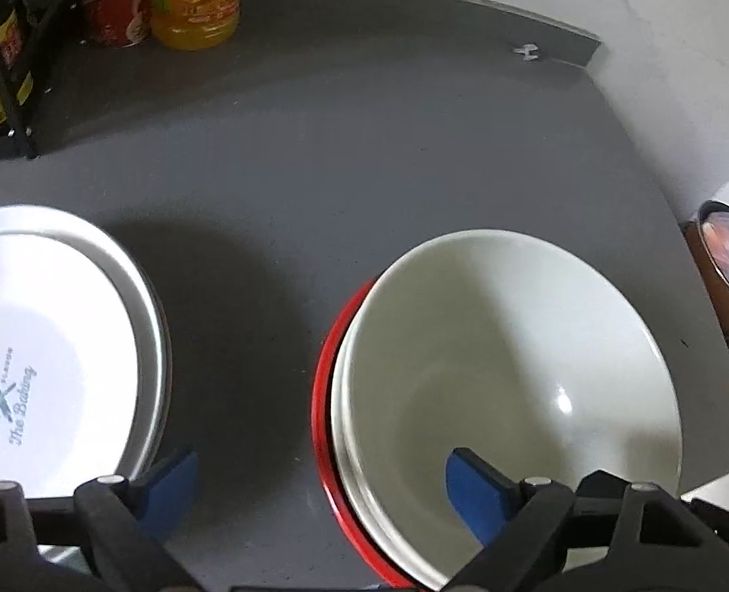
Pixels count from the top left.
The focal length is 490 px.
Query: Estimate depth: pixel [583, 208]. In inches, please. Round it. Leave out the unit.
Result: 15
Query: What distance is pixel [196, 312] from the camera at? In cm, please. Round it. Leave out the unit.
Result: 27
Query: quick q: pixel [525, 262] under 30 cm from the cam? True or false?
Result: true
